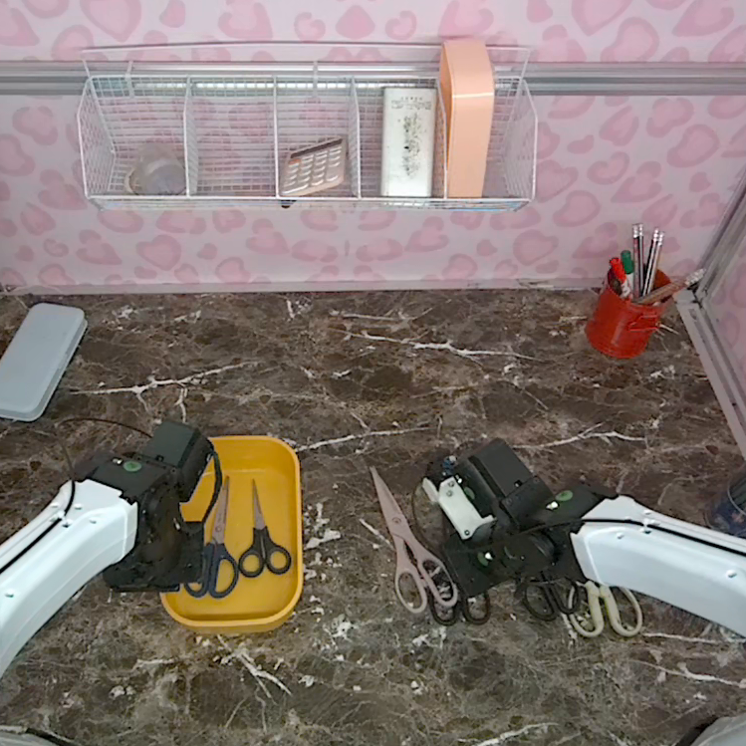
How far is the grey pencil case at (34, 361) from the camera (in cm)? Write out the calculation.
Opposite edges: (2, 419), (65, 303)
Real size ≈ 21.2 cm
Apparent size = √((65 - 2)² + (419 - 303)²) = 132 px
Focal length ≈ 750 px
Distance = focal length · real size / apparent size = 750 · 21.2 / 132 = 120.5 cm
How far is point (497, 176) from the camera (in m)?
1.023
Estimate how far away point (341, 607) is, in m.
0.897
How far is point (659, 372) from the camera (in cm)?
112.1
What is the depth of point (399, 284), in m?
1.256
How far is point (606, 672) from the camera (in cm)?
84.5
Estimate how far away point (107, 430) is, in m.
1.066
